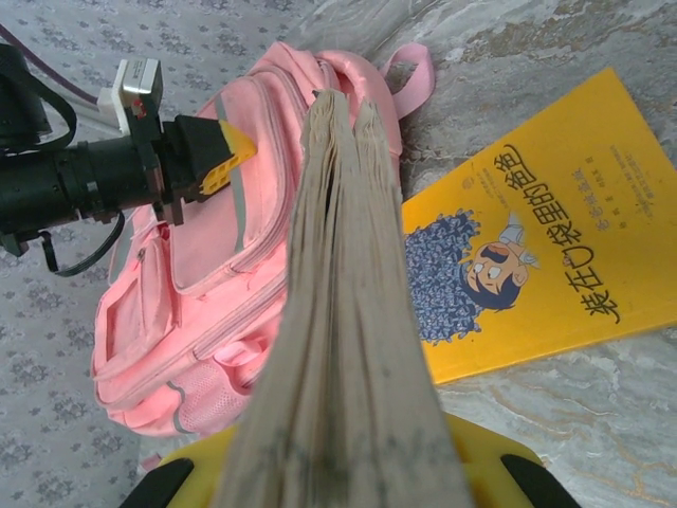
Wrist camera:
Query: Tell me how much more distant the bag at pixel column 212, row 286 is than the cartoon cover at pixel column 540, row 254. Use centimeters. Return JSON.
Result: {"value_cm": 10.8}
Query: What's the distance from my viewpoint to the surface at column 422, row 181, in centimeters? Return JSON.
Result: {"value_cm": 34.6}
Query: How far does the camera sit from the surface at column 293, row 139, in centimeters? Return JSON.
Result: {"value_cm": 35.6}
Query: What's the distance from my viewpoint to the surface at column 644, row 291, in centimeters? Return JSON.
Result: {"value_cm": 20.7}
